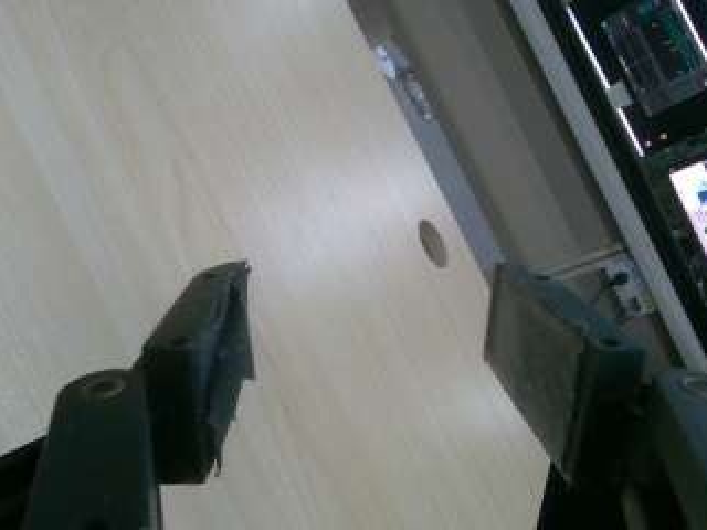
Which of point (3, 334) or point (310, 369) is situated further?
point (310, 369)

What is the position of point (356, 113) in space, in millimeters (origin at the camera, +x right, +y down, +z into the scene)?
(2, -137, 437)

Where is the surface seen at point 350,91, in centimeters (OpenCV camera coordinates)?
(-0.4, -16.0, 44.2)

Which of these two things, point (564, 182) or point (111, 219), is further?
point (564, 182)

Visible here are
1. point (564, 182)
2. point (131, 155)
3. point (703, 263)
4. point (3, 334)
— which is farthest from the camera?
point (564, 182)

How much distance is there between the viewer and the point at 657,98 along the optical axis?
4.796 feet

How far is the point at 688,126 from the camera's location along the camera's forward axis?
4.709ft

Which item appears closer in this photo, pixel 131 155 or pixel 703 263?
pixel 131 155

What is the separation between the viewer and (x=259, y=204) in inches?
11.25

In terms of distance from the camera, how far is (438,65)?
173.5 cm

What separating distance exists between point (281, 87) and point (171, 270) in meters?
0.191

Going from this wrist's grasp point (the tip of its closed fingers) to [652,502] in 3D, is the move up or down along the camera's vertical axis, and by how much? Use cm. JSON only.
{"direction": "down", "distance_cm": 2.3}

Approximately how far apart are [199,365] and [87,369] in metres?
0.132

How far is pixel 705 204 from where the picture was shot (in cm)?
133.6

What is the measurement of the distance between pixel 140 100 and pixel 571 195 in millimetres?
1685

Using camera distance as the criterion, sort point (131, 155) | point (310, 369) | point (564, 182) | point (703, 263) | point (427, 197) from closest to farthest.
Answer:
point (131, 155) < point (310, 369) < point (427, 197) < point (703, 263) < point (564, 182)

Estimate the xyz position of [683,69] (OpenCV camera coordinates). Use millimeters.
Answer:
(948, -563, 1436)

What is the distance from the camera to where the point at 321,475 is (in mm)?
249

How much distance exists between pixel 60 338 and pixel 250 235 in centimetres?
12.1

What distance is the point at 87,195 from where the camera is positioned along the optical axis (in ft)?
0.649

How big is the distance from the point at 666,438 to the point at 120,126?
239 mm

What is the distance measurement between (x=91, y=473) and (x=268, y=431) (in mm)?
192

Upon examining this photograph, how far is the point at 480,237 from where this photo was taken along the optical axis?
2.594m

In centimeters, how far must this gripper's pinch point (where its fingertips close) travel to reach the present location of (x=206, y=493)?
13.4

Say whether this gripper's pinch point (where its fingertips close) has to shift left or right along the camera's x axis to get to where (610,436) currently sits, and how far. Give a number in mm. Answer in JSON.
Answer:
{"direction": "right", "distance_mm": 37}

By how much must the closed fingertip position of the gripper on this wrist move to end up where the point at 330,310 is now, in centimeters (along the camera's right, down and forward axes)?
(-1.7, 2.0, 19.2)

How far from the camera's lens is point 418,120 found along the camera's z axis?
102.47 inches
